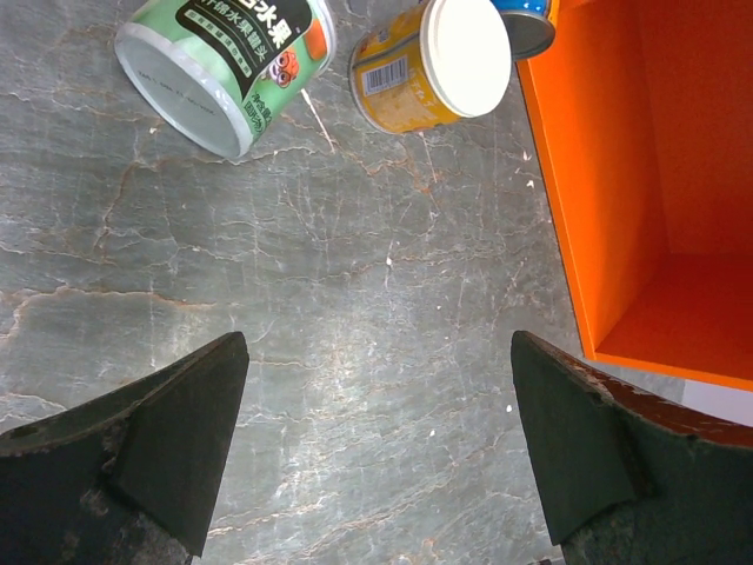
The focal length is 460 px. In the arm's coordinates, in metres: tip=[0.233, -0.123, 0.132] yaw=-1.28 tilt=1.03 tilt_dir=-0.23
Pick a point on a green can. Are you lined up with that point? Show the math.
Green can: at (218, 65)
Spot straight below the gripper: (230, 310)
Error right in the image ≈ -0.030 m
Error up in the image ≈ 0.100 m
Image right, in the arm's axes = (cos(yaw), sin(yaw)) = (cos(-1.28), sin(-1.28)) = (0.287, -0.958)
Image up, in the arm's axes = (-sin(yaw), cos(yaw)) = (0.958, 0.287)
Move = error right · image right + error up · image up = -0.030 · (0.287, -0.958) + 0.100 · (0.958, 0.287) = (0.087, 0.057) m
Goal = tip + move = (0.233, -0.123) + (0.087, 0.057) = (0.320, -0.066) m
Distance to move = √(0.087² + 0.057²) = 0.104 m
Lined up (within 0.02 m)? 0.104 ≥ 0.02, so no
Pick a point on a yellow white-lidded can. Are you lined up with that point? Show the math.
Yellow white-lidded can: at (421, 75)
Spot straight below the gripper: (230, 310)
Error right in the image ≈ 0.078 m
Error up in the image ≈ 0.123 m
Image right, in the arm's axes = (cos(yaw), sin(yaw)) = (cos(-1.28), sin(-1.28)) = (0.287, -0.958)
Image up, in the arm's axes = (-sin(yaw), cos(yaw)) = (0.958, 0.287)
Move = error right · image right + error up · image up = 0.078 · (0.287, -0.958) + 0.123 · (0.958, 0.287) = (0.140, -0.039) m
Goal = tip + move = (0.233, -0.123) + (0.140, -0.039) = (0.373, -0.162) m
Distance to move = √(0.140² + (-0.039)²) = 0.145 m
Lined up (within 0.02 m)? 0.145 ≥ 0.02, so no
